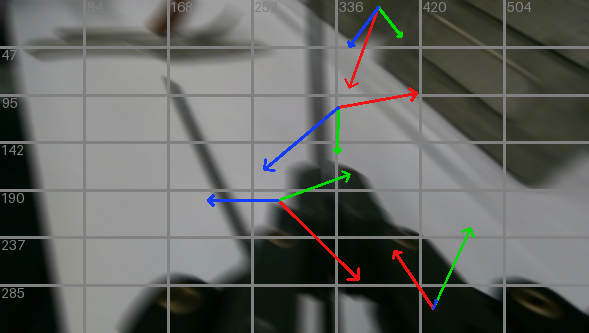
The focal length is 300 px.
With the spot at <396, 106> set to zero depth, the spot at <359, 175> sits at -126 millimeters.
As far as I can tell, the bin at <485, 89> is 224 millimeters from the camera.
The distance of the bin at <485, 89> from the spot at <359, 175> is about 188 millimeters.
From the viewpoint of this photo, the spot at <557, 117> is 148 millimeters away.
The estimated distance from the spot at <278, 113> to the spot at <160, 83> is 110 millimeters.
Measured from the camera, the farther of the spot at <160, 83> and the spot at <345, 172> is the spot at <160, 83>.
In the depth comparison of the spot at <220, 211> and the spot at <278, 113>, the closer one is the spot at <220, 211>.
